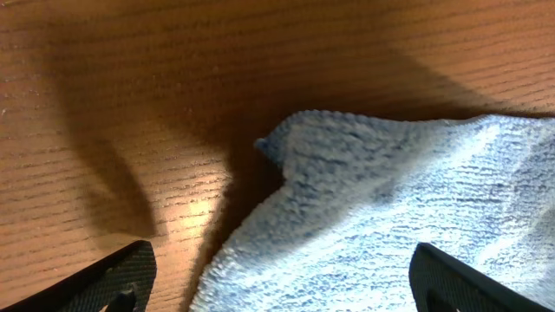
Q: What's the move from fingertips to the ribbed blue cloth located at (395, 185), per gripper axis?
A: right 4.8 cm / up 1.2 cm / forward 2.6 cm
